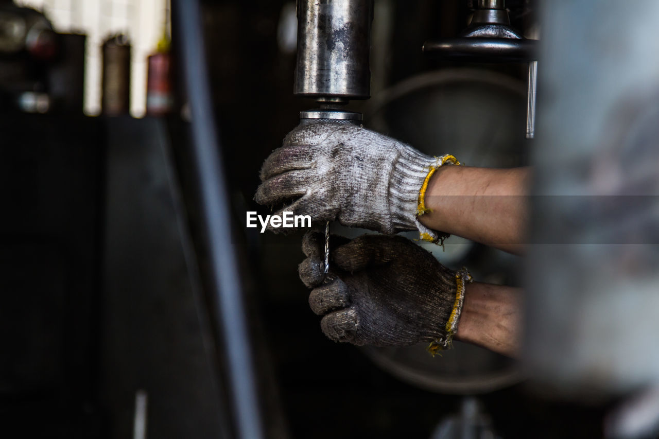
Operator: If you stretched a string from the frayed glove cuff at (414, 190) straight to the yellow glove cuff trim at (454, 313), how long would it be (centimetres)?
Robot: 24.5cm
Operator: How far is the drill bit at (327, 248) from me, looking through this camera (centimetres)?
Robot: 111.7cm
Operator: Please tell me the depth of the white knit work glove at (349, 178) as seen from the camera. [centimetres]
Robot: 107.3cm
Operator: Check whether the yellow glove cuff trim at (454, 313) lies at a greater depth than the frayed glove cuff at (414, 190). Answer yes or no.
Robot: yes
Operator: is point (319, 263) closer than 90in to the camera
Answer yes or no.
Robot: yes
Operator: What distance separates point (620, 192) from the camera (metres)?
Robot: 0.605m
